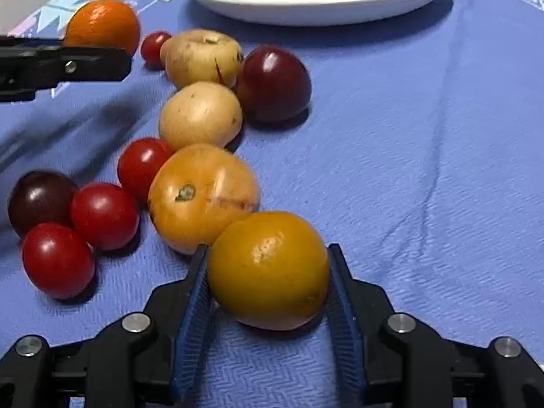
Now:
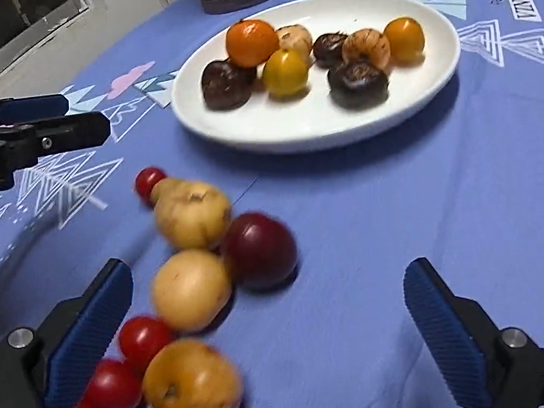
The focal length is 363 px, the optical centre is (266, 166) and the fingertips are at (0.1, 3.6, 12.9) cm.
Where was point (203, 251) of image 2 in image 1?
[217, 83]
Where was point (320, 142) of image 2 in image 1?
[331, 11]
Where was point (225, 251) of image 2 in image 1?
[240, 83]
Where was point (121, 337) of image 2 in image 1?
[122, 160]
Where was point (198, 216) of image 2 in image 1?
[213, 53]
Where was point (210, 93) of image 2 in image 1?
out of view
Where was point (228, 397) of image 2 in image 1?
[251, 195]
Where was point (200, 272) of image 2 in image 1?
[216, 95]
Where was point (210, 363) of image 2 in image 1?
[231, 160]
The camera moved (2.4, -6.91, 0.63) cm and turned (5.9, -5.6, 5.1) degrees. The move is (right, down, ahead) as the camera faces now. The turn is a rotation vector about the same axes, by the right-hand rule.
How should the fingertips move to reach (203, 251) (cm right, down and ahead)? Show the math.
Same point in image 1: (217, 83)
Lens distortion: small
With the camera's turn undone = (217, 83) rotated by (-5.9, 5.6, -5.1) degrees = (248, 125)
Shift in y = 125 − 251 = -126 px
Pixels from centre = 125 − 166 = -41 px
Depth = (focal length × move down − pixels from centre × move ahead) / shift = (363 × (-6.91) − (-41) × 0.63) / (-126) = (-2508.33 − (-25.83)) / (-126) = -2482.5 / (-126) = 19.7 cm
Right of the camera ≈ -3.5 cm
Down from the camera ≈ 4.8 cm
Offset = (right, down, depth) − fingertips = (-3.5, 4.8, 19.7) − (0.1, 3.6, 12.9) = (-3.6, 1.2, 6.8) cm
Would the fingertips close on that exact spot? no
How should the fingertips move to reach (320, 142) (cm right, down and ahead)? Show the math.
Same point in image 1: (331, 11)
Lens distortion: too large to triangulate
Estimated depth ≈ 22.0 cm
Right of the camera = (x − centre x) × depth / focal length = (320 − 266) × 22.0 / 363 = 3.3 cm
Down from the camera = (y − centre y) × depth / focal length = (142 − 166) × 22.0 / 363 = -1.5 cm
Offset = (right, down, depth) − fingertips = (3.3, -1.5, 22.0) − (0.1, 3.6, 12.9) = (3.2, -5.1, 9.1) cm
Would the fingertips close on that exact spot? no
